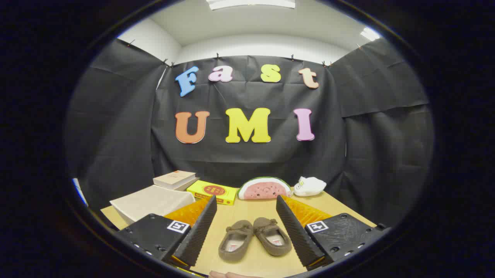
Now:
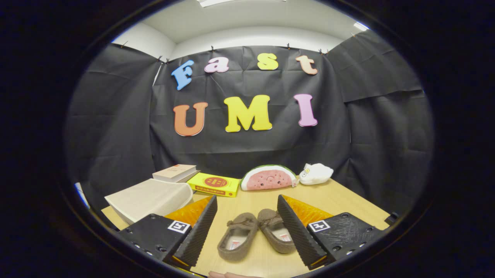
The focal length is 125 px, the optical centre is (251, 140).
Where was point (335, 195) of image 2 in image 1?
[327, 207]
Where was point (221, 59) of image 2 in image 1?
[226, 68]
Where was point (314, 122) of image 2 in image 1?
[311, 136]
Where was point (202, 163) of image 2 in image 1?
[202, 171]
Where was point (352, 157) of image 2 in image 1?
[346, 171]
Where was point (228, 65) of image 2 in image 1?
[232, 75]
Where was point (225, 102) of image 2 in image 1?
[226, 112]
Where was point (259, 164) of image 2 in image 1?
[256, 175]
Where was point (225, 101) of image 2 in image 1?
[226, 112]
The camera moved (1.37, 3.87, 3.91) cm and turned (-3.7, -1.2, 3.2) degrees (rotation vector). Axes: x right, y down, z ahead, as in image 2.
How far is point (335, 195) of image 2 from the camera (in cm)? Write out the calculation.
In image 1: (327, 207)
Lens distortion: too large to triangulate
Depth by eye ~ 41.3 cm
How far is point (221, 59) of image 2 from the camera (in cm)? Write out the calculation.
In image 1: (226, 68)
Lens distortion: too large to triangulate
Depth by eye ~ 99.0 cm
